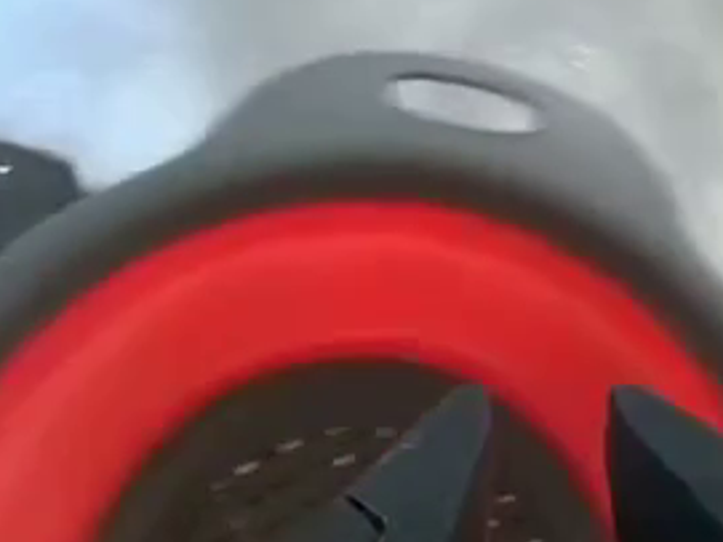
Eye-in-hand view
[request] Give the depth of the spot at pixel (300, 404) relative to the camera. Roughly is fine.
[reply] 0.2 m
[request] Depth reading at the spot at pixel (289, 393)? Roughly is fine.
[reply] 0.2 m
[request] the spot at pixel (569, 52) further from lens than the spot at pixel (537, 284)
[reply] Yes
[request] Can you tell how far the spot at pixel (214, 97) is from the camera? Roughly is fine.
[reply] 1.4 m
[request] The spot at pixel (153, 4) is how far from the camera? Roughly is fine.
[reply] 1.5 m
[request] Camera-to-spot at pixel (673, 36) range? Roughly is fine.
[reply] 1.6 m
